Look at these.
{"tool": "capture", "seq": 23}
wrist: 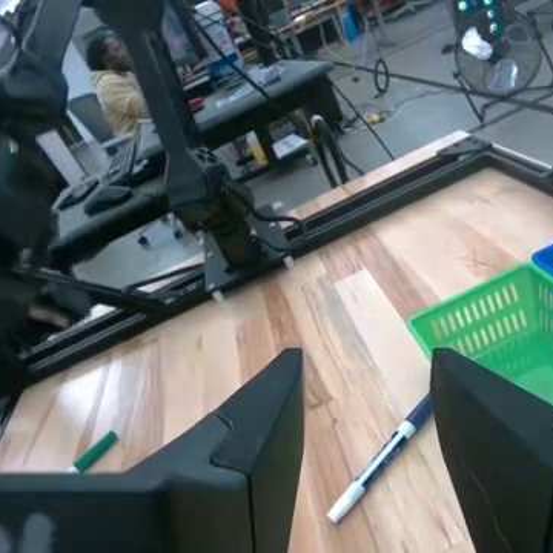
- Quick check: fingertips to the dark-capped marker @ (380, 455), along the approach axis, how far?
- 19.8 cm.
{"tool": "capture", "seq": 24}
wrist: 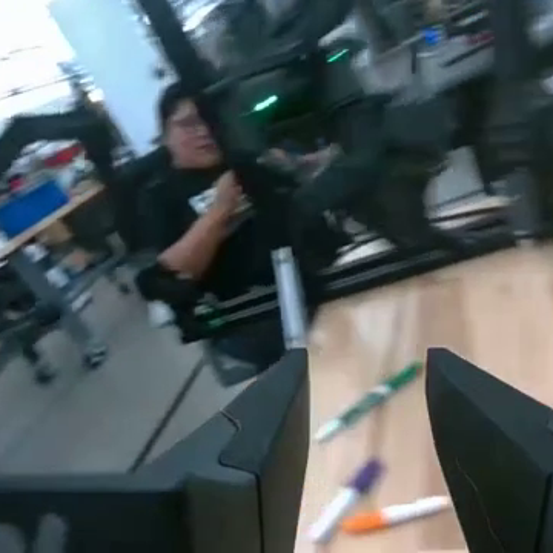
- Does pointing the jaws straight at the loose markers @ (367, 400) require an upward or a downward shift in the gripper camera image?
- Down.
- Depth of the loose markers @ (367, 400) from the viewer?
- 51.9 cm.
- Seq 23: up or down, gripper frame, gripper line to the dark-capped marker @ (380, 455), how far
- 19.2 cm down.
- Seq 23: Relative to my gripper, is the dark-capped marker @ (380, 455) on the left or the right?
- Right.
